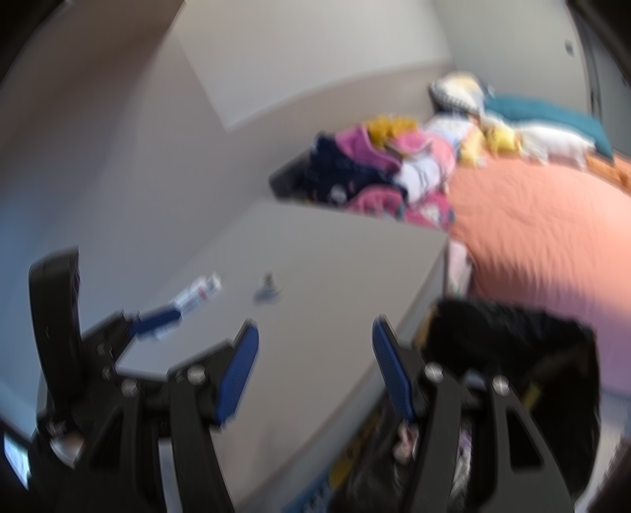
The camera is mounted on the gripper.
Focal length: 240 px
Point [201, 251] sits 22.2 in from the camera.
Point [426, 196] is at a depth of 27.5 in.
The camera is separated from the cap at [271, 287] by 13.5 in.
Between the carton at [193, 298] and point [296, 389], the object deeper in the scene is the carton at [193, 298].
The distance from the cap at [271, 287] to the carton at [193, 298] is 6.7 in.
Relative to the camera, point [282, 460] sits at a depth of 7.2 in.
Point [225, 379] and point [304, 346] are 8.3 in apart.
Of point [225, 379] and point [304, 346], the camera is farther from point [304, 346].
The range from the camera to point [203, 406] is 2.5 in.
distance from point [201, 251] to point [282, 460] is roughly 20.2 in
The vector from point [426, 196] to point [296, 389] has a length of 27.2 in.
